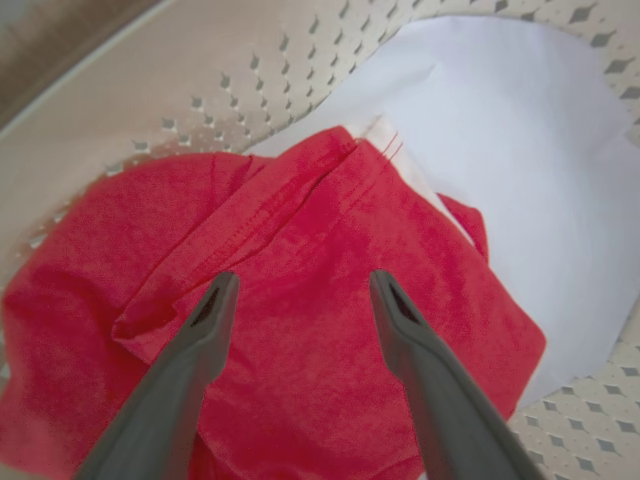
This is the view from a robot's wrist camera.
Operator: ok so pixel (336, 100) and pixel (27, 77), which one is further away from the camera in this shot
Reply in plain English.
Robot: It would be pixel (336, 100).
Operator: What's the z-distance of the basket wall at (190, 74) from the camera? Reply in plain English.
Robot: Close to 11.8 cm.
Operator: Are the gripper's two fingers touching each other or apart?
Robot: Apart
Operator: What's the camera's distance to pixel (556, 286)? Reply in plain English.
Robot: Maybe 18.2 cm.
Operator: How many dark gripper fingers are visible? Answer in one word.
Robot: Two
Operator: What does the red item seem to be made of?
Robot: Soft fabric
